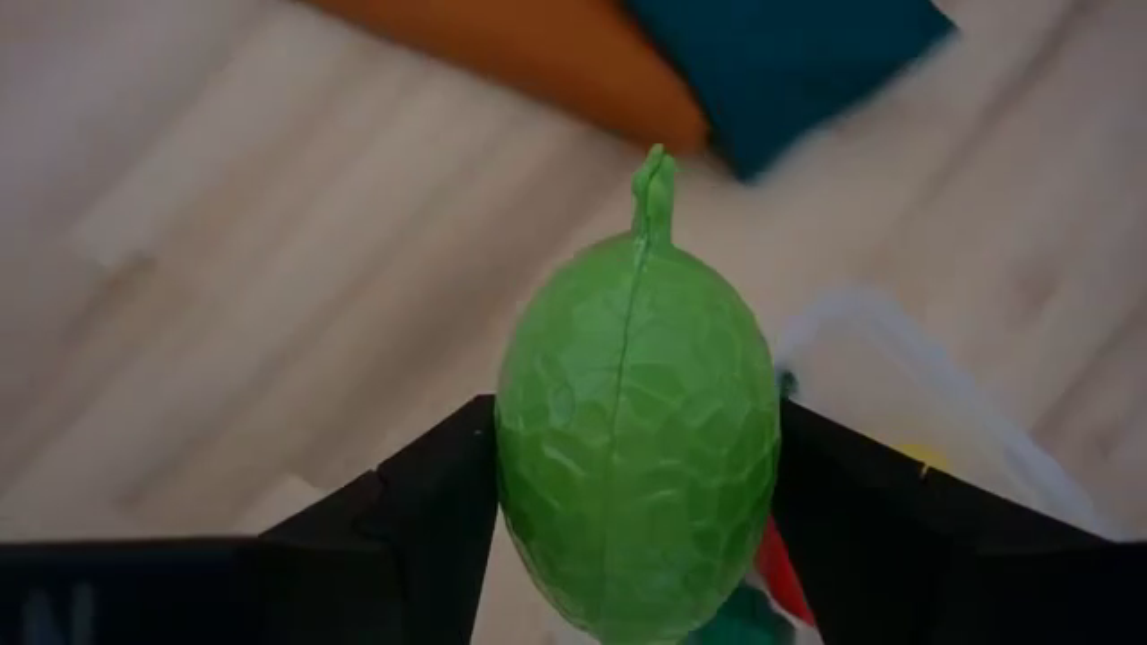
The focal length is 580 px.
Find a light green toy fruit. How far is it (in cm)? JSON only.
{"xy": [637, 450], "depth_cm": 7.9}
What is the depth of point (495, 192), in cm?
24.3
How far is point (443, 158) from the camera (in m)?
0.24
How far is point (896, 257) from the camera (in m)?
0.28
